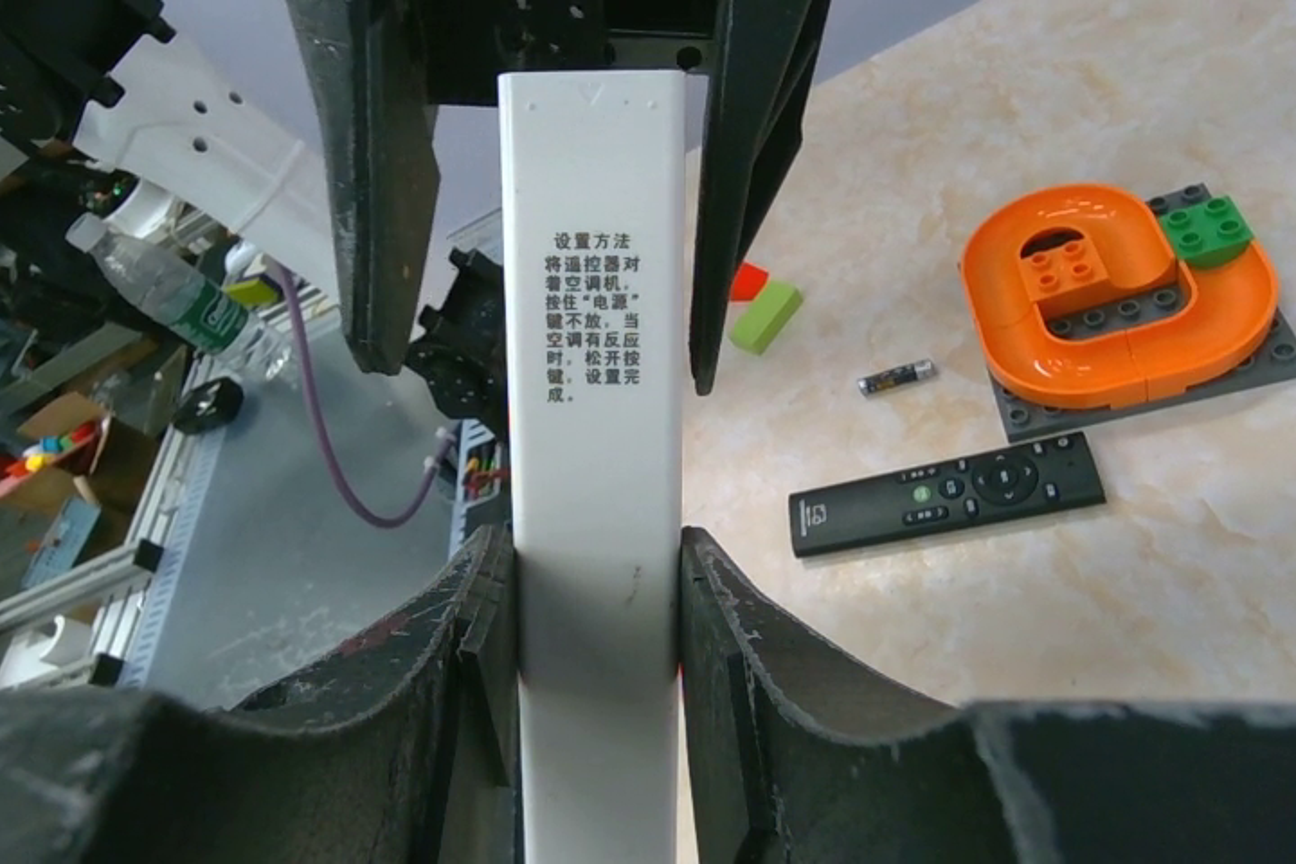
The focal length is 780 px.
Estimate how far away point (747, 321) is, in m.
0.529
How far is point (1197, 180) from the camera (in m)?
0.428
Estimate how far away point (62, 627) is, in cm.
77.0
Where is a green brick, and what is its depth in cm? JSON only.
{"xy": [774, 305], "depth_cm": 52.4}
